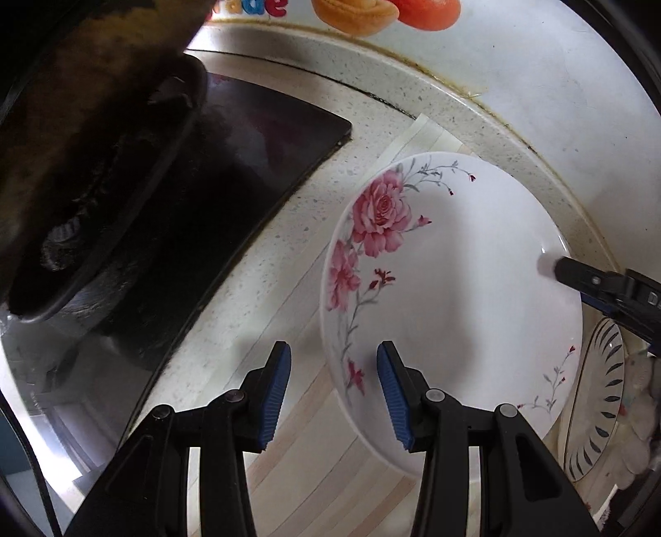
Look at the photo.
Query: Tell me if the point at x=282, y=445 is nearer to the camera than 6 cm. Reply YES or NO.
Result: NO
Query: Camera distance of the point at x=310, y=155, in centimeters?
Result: 18.1 cm
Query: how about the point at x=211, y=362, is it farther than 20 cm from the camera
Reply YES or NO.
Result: NO
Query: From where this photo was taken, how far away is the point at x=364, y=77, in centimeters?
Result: 20.7 cm
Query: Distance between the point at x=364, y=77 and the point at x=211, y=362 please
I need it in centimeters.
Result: 29.9 cm
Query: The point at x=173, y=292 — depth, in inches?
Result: 5.6 in
